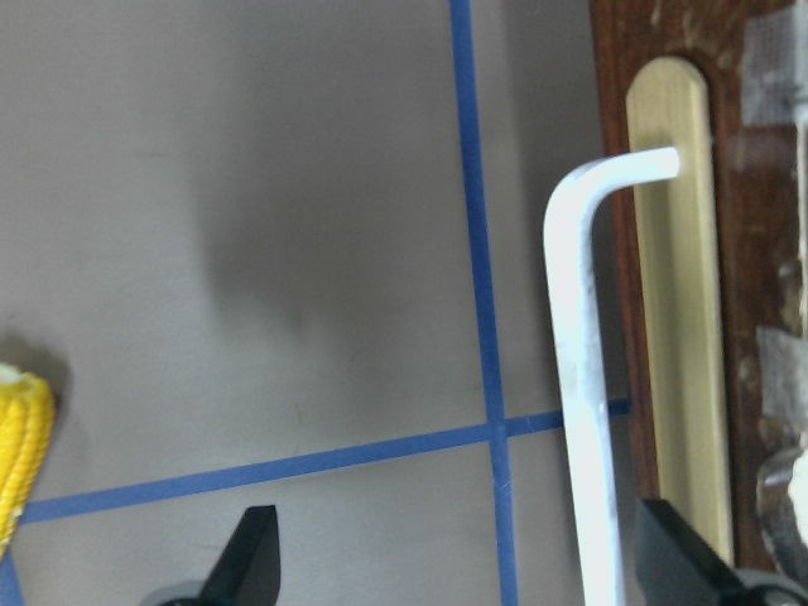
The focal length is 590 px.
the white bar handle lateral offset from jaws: Right: 3.0 centimeters.
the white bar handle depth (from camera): 14.2 centimeters.
